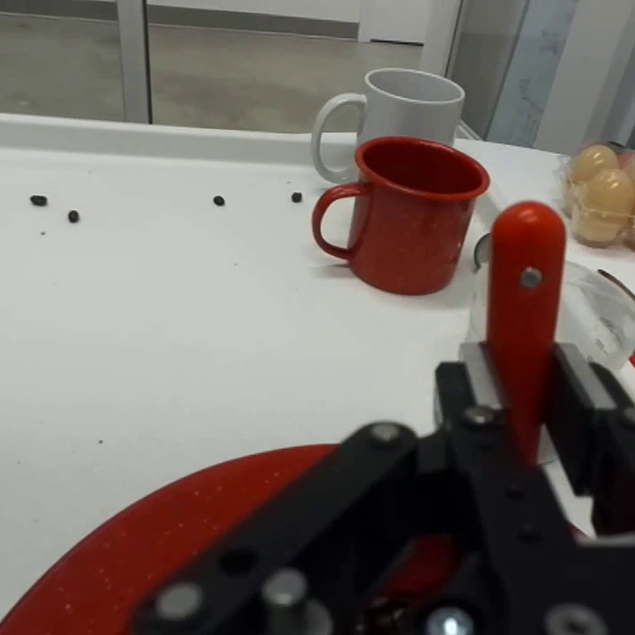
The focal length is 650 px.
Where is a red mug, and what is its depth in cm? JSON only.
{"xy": [391, 223], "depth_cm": 40.5}
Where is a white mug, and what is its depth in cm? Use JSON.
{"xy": [410, 104], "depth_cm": 47.6}
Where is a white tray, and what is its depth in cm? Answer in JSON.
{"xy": [160, 345], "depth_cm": 36.0}
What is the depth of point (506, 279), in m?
0.15
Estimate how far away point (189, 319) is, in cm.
38.0
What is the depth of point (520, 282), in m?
0.15
